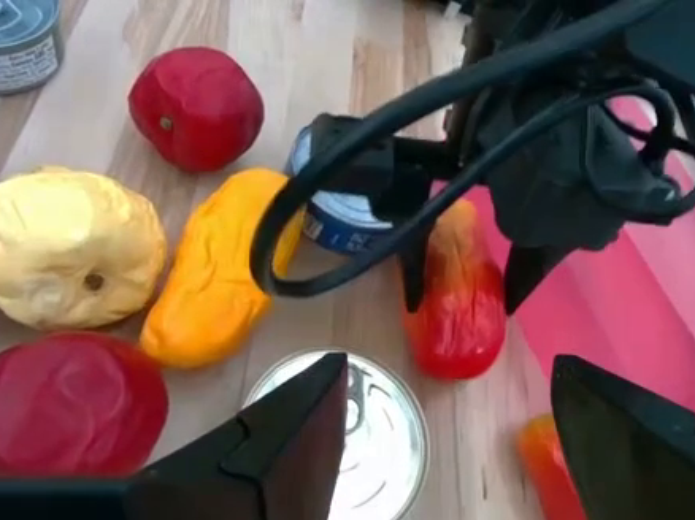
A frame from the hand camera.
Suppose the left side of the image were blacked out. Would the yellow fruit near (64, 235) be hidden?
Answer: yes
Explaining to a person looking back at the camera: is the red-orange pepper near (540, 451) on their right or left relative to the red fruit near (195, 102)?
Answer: left
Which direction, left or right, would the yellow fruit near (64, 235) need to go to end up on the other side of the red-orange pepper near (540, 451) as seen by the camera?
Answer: right
